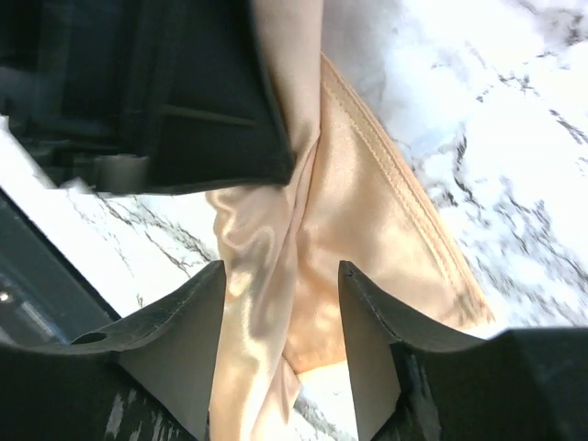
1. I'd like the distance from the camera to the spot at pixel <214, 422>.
19.7 cm
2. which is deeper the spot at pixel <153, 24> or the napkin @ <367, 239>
the napkin @ <367, 239>
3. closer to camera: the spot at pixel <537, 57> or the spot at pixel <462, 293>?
the spot at pixel <537, 57>
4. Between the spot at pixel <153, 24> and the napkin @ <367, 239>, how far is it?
12.7 cm
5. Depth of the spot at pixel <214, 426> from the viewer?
19.7 cm
